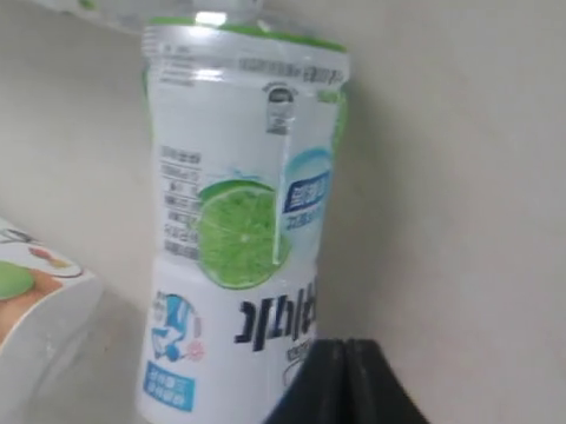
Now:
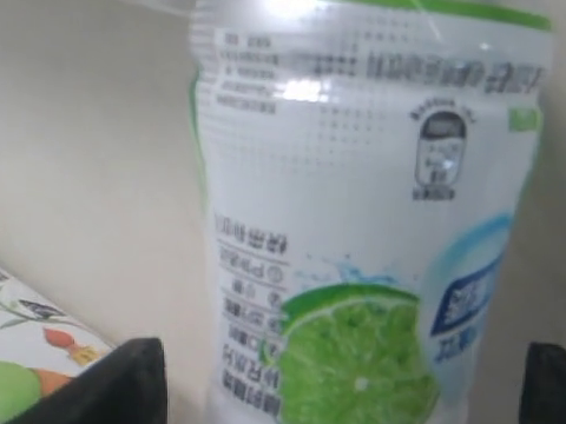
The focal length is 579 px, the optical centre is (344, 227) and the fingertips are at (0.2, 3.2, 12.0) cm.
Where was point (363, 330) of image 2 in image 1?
[243, 207]
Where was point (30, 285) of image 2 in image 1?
[14, 224]
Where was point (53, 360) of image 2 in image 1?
[38, 265]
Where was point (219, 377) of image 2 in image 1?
[162, 245]
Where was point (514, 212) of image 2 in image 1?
[331, 150]
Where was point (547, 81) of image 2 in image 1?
[347, 79]
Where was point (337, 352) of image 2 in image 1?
[230, 219]
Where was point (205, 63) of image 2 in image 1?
[152, 60]
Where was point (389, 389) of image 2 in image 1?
[260, 242]
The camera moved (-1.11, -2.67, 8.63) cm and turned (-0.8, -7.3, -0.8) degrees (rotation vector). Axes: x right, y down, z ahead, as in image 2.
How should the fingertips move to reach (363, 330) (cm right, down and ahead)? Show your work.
Match in image 1: (243, 207)
Lens distortion: small
Corrected for the turn = (243, 207) rotated by (0.8, 7.3, 0.8) degrees = (318, 198)
Parallax in y = 198 - 330 = -132 px
Pixels from centre = 198 - 227 = -29 px
Depth = (focal length · move down - pixels from centre · move ahead) / parallax = (579 · (-2.67) - (-29) · 8.63) / (-132) = (-1545.93 - (-250.27)) / (-132) = -1295.66 / (-132) = 9.8 cm
Right of the camera = (x - centre x) · depth / focal length = (363 - 344) · 9.8 / 579 = 0.3 cm
Down from the camera = (y - centre y) · depth / focal length = (330 - 227) · 9.8 / 579 = 1.7 cm
Offset = (right, down, depth) - fingertips = (0.3, 1.7, 9.8) - (0.2, 3.2, 12.0) = (0.1, -1.5, -2.2) cm
Would closing now pinch that exact spot? no
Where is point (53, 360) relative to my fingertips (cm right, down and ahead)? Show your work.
Match in image 1: (38, 265)
Lens distortion: small
Corrected for the turn = (38, 265) rotated by (0.8, 7.3, 0.8) degrees = (127, 251)
Parallax in y = 251 - 360 = -109 px
Pixels from centre = 251 - 227 = 24 px
Depth = (focal length · move down - pixels from centre · move ahead) / parallax = (579 · (-2.67) - 24 · 8.63) / (-109) = (-1545.93 - 207.12) / (-109) = -1753.05 / (-109) = 16.1 cm
Right of the camera = (x - centre x) · depth / focal length = (53 - 344) · 16.1 / 579 = -8.1 cm
Down from the camera = (y - centre y) · depth / focal length = (360 - 227) · 16.1 / 579 = 3.7 cm
Offset = (right, down, depth) - fingertips = (-8.1, 3.7, 16.1) - (0.2, 3.2, 12.0) = (-8.3, 0.5, 4.1) cm
Would closing now pinch that exact spot? no
